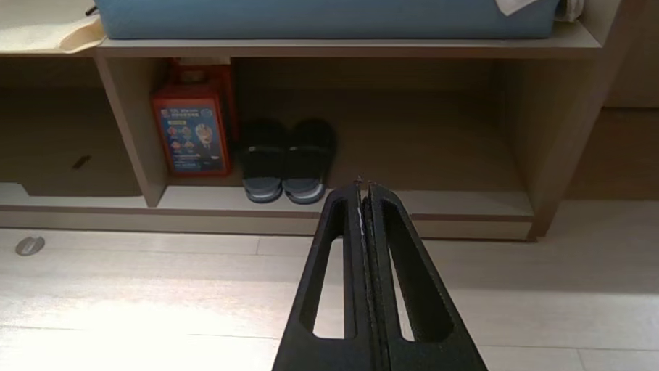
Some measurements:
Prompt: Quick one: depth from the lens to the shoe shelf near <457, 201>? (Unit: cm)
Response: 98.8cm.

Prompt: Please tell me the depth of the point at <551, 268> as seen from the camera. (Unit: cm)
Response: 94.5cm.

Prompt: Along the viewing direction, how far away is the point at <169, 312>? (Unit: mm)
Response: 866mm.

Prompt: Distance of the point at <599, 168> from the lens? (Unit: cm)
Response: 117.0cm.

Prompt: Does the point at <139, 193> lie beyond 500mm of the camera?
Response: Yes.

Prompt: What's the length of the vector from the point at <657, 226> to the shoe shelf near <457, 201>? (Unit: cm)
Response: 45.4cm.

